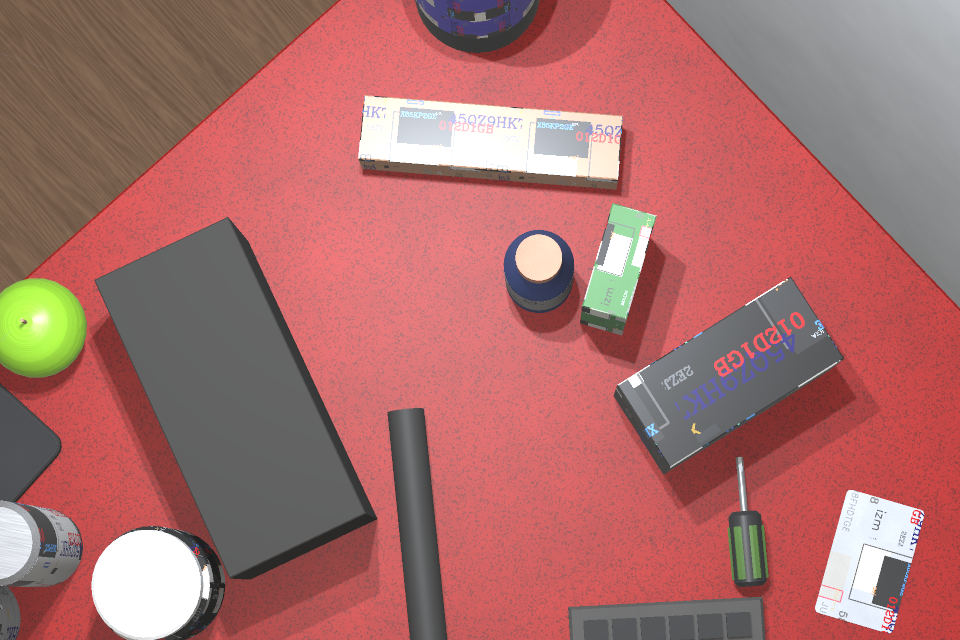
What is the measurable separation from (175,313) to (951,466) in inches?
20.88

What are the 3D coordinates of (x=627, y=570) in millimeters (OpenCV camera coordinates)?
(100, 169, 1468)

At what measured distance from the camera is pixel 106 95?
247.2 centimetres

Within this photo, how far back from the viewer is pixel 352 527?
144.3 centimetres

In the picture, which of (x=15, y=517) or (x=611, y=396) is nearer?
(x=15, y=517)

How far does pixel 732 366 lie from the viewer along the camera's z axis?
4.609ft

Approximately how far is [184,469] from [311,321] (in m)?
0.162

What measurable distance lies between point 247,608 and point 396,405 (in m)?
0.171

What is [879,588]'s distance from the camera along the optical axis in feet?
4.790

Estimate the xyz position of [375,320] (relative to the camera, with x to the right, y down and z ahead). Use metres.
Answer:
(-0.072, 0.000, 1.494)

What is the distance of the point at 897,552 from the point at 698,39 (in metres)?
0.378

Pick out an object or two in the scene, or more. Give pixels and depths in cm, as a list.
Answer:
- box (617, 269): 140.6 cm
- jar (158, 584): 138.2 cm

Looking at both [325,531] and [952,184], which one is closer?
[325,531]

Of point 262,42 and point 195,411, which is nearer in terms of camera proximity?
point 195,411

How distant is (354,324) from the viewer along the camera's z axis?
149.4 centimetres

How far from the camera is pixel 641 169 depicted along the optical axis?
1.502 metres

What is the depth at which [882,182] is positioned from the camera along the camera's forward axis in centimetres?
171.8

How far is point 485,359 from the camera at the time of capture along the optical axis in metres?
1.489
